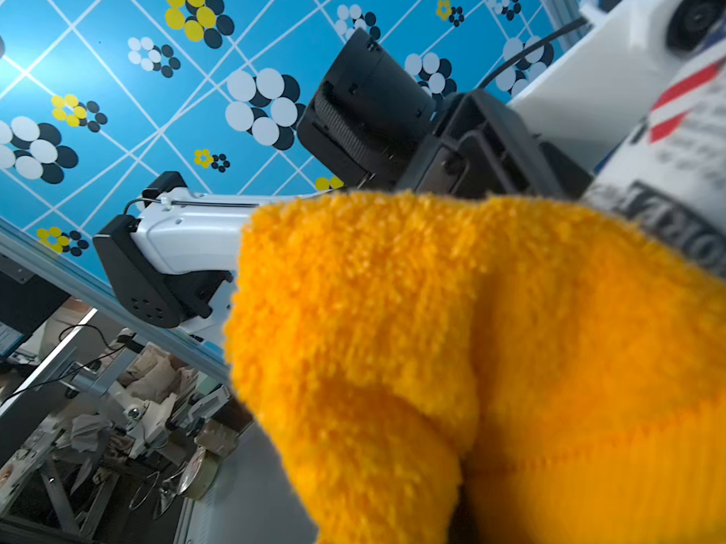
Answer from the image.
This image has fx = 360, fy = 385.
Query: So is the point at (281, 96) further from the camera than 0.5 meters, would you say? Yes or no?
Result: yes
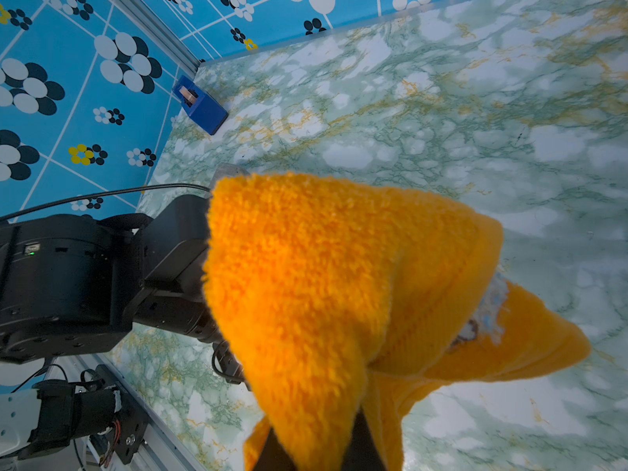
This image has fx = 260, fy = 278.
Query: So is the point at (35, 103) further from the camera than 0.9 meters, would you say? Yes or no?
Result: no
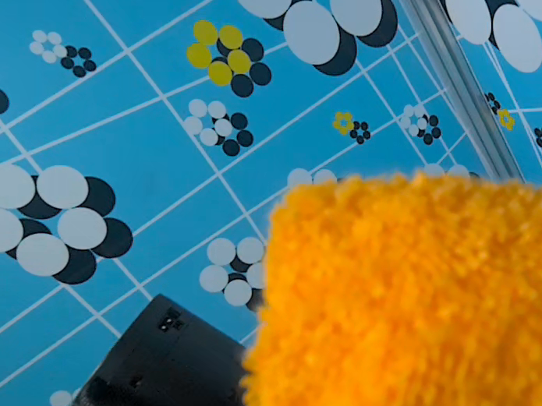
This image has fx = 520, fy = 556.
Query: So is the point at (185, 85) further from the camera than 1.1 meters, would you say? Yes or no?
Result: no
